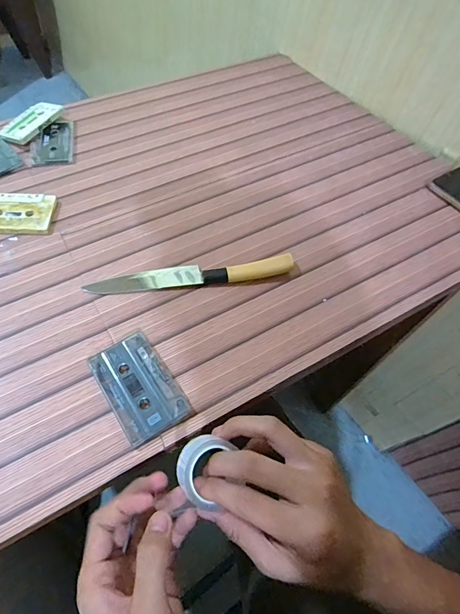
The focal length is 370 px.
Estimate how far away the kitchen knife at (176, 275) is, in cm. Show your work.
Edge pixels: (81, 289), (294, 263)
Actual size across the line of sight ≈ 25.5 cm
Size in the image = √((294 - 81)² + (289 - 263)²) = 215 px
Distance from the camera = focal length × actual size / size in the image = 370 × 25.5 / 215 = 43.9 cm
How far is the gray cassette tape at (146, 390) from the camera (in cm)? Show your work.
Edge pixels: (116, 343), (165, 431)
Actual size across the line of sight ≈ 10.0 cm
Size in the image = √((165 - 116)² + (431 - 343)²) = 101 px
Distance from the camera = focal length × actual size / size in the image = 370 × 10.0 / 101 = 36.6 cm
